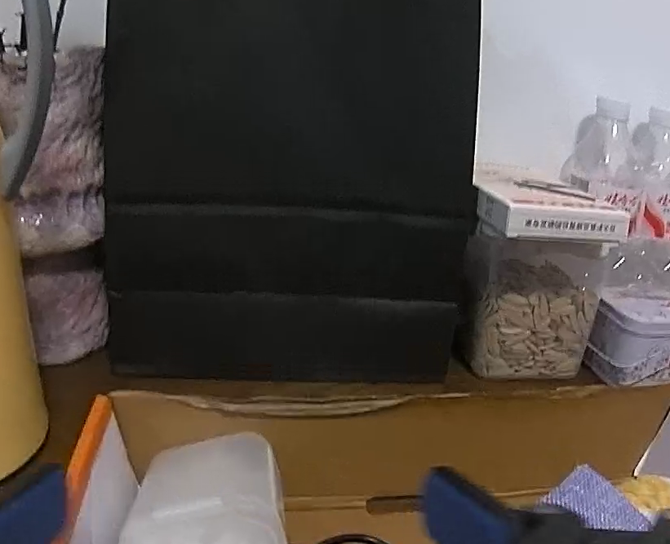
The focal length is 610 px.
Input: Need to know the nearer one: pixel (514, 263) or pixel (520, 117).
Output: pixel (514, 263)
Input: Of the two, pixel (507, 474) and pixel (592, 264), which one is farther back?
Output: pixel (592, 264)
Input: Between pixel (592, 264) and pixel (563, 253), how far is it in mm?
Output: 29 millimetres
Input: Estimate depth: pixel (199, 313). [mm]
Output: 420 millimetres
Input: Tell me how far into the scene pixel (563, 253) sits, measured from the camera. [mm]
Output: 420 millimetres
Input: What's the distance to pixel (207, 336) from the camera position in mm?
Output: 425 millimetres
